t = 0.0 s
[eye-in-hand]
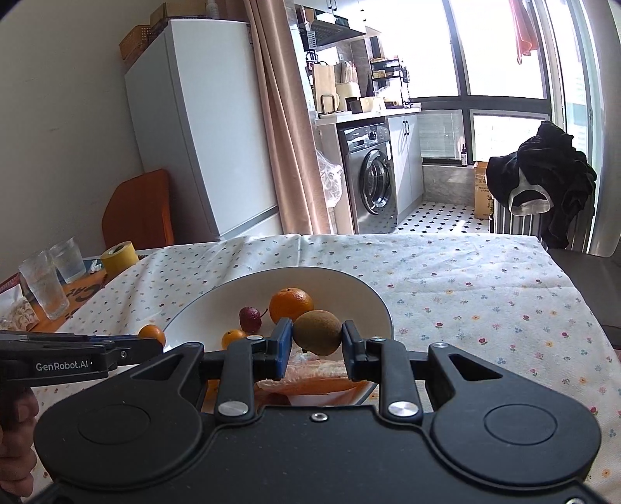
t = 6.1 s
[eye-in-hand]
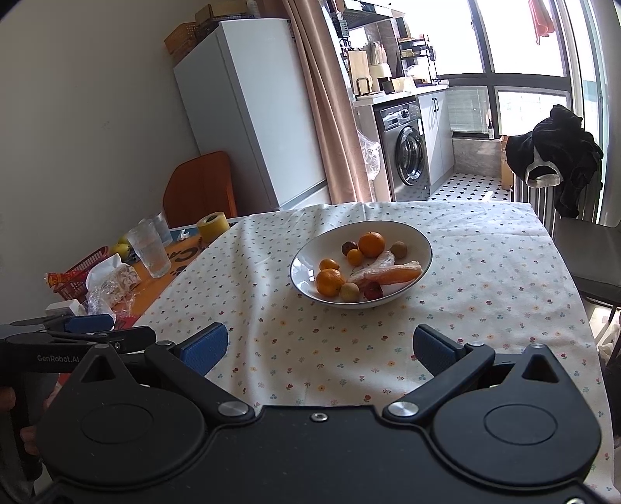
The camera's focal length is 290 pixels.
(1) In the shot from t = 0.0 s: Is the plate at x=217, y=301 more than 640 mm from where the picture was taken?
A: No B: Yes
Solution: A
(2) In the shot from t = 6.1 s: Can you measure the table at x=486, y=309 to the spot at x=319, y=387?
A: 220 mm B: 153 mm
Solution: A
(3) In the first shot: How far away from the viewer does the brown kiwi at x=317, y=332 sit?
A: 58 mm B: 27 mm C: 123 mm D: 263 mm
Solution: C
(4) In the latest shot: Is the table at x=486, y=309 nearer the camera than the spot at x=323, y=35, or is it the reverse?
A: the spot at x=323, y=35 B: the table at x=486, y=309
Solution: B
